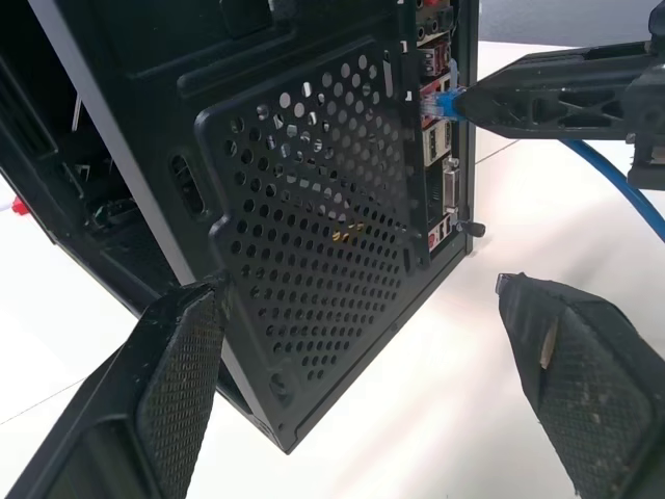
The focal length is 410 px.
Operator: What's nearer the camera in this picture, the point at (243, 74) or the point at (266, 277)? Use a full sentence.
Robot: Comparing how far the point at (243, 74) and the point at (266, 277) are from the camera, the nearer is the point at (243, 74).
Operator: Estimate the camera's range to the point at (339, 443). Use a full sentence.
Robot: The distance from the camera to the point at (339, 443) is 0.206 m.
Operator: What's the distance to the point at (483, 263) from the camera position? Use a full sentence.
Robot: Seen from the camera, the point at (483, 263) lies at a depth of 0.288 m.
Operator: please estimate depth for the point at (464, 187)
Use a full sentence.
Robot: The camera sees the point at (464, 187) at a depth of 0.258 m.
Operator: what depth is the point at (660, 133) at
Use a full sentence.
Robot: The range from the camera to the point at (660, 133) is 0.125 m.
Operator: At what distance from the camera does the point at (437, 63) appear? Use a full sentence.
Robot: The distance between the lens and the point at (437, 63) is 0.196 m.
